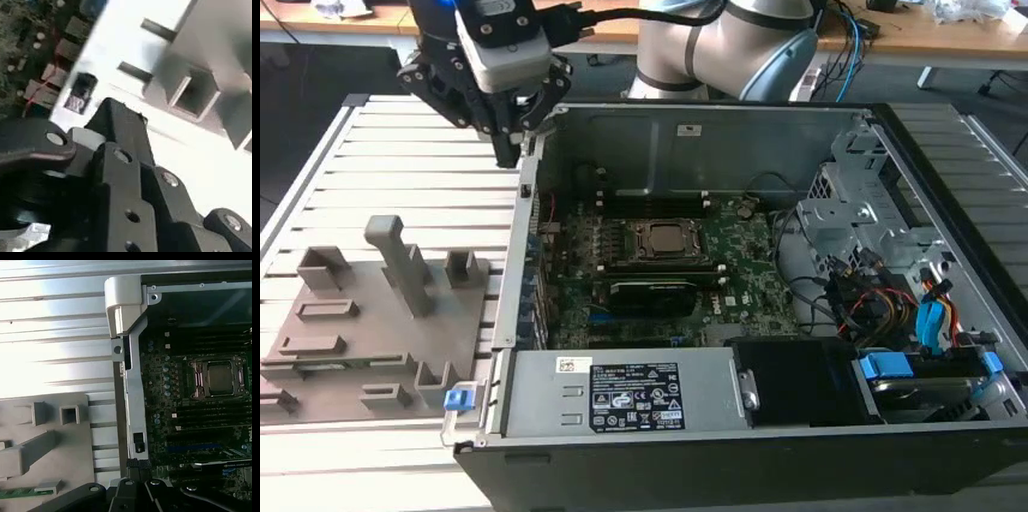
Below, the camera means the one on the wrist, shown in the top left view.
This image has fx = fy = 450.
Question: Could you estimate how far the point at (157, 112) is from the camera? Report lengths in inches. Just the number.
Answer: 15.5

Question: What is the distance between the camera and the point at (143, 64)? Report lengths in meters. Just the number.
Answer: 0.371

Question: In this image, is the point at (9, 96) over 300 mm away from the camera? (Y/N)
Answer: Y

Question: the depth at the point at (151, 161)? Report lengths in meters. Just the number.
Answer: 0.137

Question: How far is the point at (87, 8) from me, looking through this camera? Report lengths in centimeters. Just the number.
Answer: 22.1

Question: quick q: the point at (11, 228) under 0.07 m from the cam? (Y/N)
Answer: N

